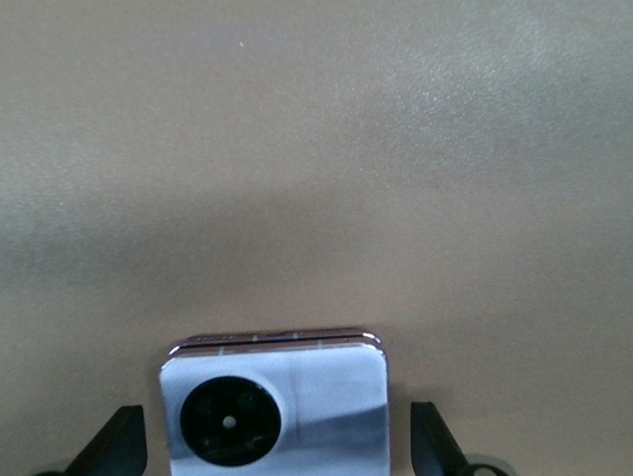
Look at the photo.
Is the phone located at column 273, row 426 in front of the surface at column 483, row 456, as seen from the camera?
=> Yep.
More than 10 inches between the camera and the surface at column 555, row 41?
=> Nope.
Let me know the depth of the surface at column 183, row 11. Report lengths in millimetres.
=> 137 millimetres or so.
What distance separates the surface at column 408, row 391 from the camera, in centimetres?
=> Approximately 15.8 centimetres.
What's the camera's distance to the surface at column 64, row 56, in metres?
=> 0.137 metres, roughly.
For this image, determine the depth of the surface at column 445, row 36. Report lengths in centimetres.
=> 14.1 centimetres or so.
